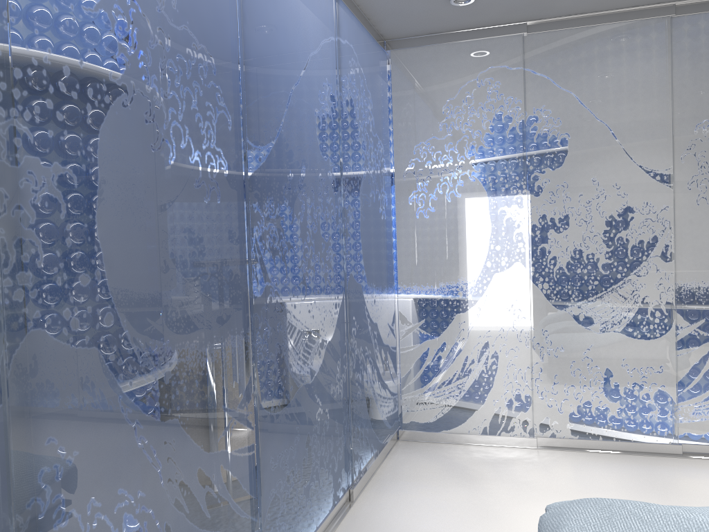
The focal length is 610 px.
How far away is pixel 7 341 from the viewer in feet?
4.09

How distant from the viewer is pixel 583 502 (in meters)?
2.00

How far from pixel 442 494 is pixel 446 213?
1.77 meters

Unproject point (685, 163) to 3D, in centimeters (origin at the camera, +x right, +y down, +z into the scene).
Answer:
(200, -62, 372)

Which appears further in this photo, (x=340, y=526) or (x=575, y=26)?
(x=575, y=26)

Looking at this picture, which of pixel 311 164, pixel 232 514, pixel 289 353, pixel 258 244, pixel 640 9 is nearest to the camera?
pixel 232 514

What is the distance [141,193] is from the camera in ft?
5.49

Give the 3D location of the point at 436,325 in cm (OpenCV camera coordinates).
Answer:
(56, 41, 416)

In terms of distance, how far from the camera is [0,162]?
1236 mm

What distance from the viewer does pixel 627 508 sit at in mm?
1932

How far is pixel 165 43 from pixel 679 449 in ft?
12.1

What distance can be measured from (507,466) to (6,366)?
3131 millimetres

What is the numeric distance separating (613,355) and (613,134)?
138cm

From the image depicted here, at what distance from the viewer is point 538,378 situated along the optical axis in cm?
401

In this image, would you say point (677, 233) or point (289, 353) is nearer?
point (289, 353)

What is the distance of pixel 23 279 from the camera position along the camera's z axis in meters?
1.29

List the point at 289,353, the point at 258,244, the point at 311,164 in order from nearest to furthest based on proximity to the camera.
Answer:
the point at 258,244 → the point at 289,353 → the point at 311,164

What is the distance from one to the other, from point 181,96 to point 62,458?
42.4 inches

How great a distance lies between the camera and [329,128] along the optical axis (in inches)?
123

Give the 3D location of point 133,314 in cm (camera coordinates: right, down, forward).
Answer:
(-59, 13, 163)

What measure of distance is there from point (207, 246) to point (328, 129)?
51.8 inches

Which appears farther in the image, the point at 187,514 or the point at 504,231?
the point at 504,231

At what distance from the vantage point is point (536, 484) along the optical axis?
135 inches
